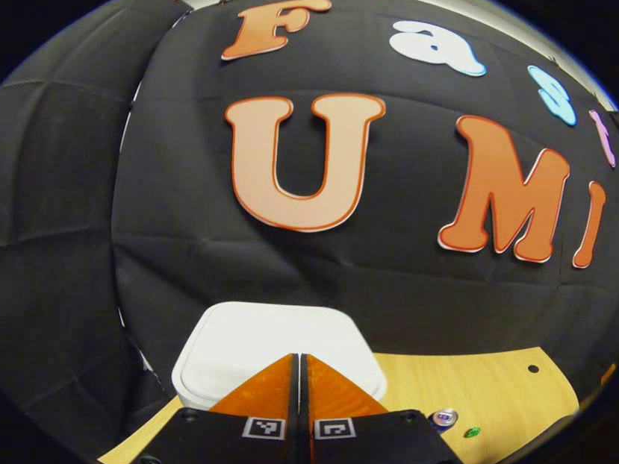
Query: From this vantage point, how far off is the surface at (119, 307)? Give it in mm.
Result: 495 mm
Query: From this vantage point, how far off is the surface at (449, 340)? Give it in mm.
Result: 527 mm
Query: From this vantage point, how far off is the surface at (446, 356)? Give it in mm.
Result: 565 mm
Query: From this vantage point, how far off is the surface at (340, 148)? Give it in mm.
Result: 435 mm
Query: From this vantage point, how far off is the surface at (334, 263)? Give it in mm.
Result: 518 mm
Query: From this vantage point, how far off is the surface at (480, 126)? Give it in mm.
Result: 358 mm
